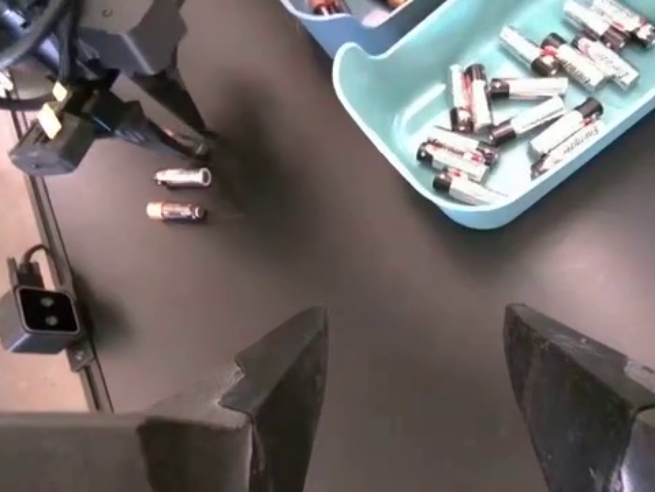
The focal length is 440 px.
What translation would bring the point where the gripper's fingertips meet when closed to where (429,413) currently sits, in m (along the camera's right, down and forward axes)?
(0.042, 0.084, 0.163)

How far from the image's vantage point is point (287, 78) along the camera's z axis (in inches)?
15.33

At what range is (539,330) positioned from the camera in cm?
8.4

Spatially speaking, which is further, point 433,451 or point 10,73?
point 10,73

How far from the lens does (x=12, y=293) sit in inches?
14.27

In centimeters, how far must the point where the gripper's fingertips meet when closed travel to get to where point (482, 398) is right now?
18.5

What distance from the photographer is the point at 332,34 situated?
0.30m

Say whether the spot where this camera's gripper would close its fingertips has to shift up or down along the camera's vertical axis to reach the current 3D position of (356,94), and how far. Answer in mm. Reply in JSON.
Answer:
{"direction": "up", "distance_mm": 115}

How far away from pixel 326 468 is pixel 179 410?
258 millimetres

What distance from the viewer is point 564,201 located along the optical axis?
0.894ft

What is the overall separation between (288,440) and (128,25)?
0.909 ft

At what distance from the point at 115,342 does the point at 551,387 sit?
0.38 m

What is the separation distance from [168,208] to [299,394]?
328 mm

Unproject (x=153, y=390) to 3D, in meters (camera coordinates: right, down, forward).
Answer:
(-0.133, 0.111, 0.354)

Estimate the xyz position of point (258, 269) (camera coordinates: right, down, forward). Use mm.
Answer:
(-52, 18, 346)

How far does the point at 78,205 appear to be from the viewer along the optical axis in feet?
1.46

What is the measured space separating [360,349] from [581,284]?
146mm

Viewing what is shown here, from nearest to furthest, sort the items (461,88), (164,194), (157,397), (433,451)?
(433,451), (461,88), (157,397), (164,194)

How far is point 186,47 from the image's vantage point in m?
0.45

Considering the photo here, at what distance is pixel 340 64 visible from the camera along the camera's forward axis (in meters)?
0.27

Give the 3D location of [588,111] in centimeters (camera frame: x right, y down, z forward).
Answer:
(16.5, -8.5, 26.6)

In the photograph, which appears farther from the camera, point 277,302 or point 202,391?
point 277,302

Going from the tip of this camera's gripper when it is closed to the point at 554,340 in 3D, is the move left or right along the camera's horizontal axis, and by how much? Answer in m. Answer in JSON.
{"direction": "right", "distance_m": 0.021}

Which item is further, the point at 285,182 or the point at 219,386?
the point at 285,182

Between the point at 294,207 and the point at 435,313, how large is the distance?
5.41 inches

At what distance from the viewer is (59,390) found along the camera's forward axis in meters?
0.39

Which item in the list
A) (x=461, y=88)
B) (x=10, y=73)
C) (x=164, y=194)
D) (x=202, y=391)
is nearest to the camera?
(x=202, y=391)
